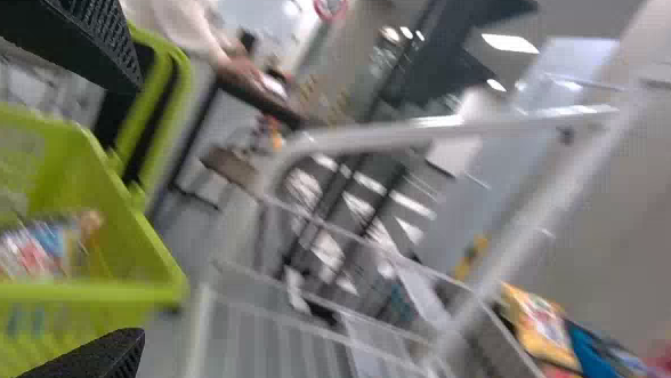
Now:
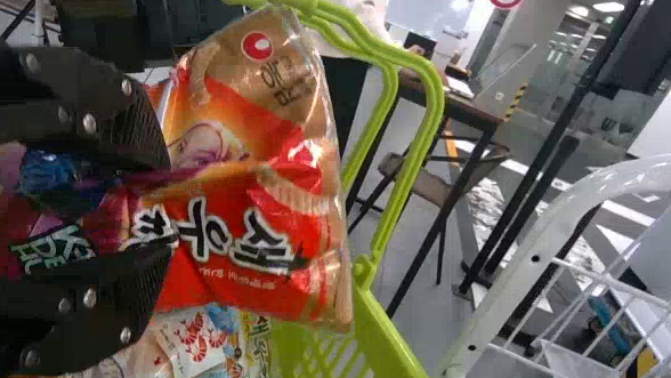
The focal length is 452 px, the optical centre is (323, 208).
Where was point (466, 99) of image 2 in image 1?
[277, 97]
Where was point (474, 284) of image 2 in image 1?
[289, 269]
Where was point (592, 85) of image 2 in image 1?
[383, 94]
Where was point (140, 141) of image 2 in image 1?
out of view
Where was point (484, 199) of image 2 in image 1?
[304, 193]
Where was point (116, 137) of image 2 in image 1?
out of view
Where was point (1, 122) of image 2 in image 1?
out of view
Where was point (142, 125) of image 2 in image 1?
out of view
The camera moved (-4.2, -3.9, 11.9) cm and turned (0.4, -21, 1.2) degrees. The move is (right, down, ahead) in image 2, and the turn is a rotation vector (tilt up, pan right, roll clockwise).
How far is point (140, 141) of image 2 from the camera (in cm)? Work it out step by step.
In image 1: out of view, so can't triangulate
Estimated depth ≈ 14.9 cm
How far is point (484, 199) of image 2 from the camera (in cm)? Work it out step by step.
In image 1: (304, 193)
Lens distortion: small
With the camera's turn undone = (304, 193) rotated by (-0.4, 21, -1.2) degrees = (475, 194)
Shift in x = 475 - 484 = -9 px, too small to triangulate
Estimated depth ≈ 362.2 cm
